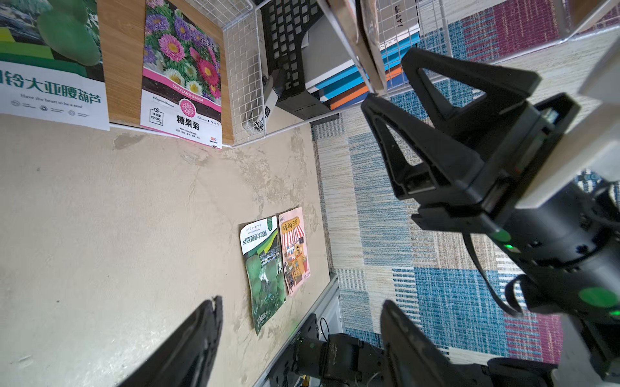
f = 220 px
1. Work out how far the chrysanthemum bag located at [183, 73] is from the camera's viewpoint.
301 mm
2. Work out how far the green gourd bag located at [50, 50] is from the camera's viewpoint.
184 mm
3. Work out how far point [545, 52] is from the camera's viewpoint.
487 mm
